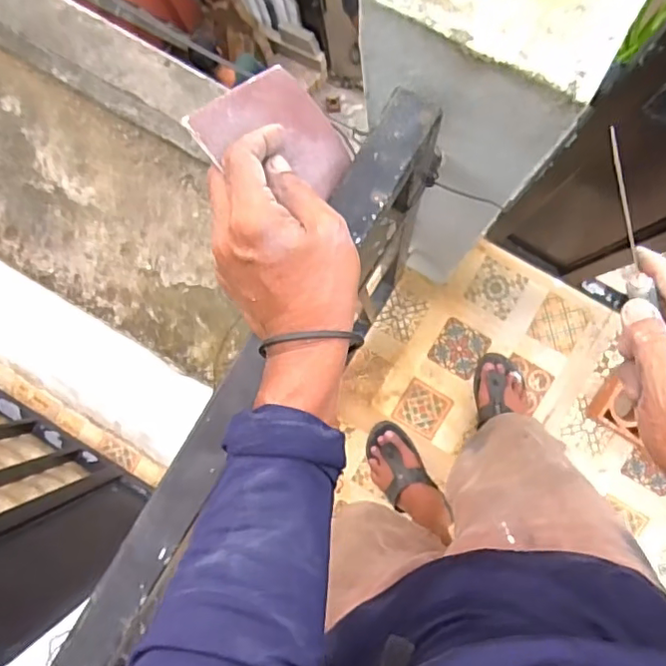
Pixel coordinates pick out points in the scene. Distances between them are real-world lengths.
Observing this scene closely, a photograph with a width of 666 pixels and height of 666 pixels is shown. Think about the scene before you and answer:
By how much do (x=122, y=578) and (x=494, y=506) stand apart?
37.9 centimetres

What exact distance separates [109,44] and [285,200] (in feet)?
7.659

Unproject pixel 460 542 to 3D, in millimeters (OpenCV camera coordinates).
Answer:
(126, 207, 566)

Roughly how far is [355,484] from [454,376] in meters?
0.332

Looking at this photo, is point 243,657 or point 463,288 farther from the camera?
point 463,288

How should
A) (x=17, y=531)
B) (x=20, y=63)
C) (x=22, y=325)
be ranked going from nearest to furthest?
(x=17, y=531)
(x=22, y=325)
(x=20, y=63)

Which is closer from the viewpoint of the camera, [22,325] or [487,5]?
[487,5]

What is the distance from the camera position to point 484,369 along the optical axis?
4.232 ft

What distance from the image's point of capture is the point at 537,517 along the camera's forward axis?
1.871ft

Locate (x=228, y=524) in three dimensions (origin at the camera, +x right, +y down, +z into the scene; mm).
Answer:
(-57, 105, 313)

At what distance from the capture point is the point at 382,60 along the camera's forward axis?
0.446m

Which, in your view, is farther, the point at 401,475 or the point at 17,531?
the point at 401,475

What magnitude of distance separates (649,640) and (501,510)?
0.194 meters

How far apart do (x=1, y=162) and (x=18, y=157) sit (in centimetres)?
7.1

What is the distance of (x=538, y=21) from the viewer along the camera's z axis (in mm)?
363

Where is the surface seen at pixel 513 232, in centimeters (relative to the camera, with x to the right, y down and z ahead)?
(37.3, -20.6, 118.1)

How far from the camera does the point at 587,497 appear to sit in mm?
603

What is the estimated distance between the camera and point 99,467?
4.160 feet

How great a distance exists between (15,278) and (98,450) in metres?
1.037

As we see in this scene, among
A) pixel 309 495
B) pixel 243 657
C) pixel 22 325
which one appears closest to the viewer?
pixel 243 657

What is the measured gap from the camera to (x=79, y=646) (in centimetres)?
39.9

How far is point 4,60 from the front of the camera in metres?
2.230

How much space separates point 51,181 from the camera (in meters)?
2.221
